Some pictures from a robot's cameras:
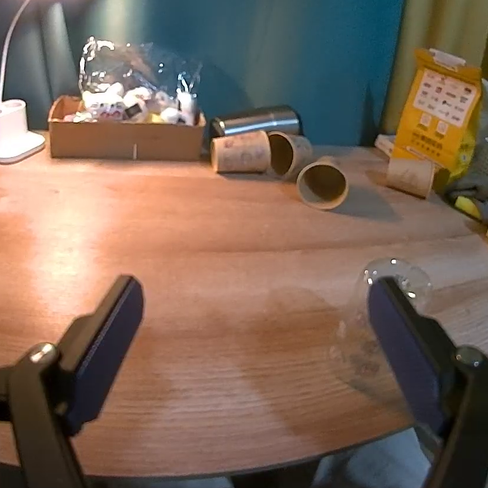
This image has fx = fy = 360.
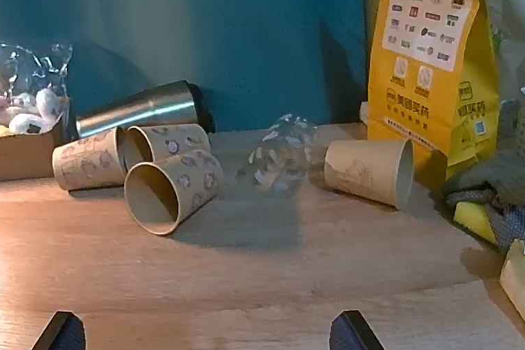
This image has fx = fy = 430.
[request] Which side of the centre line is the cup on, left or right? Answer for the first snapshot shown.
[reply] Right
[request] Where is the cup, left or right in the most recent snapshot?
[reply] Left
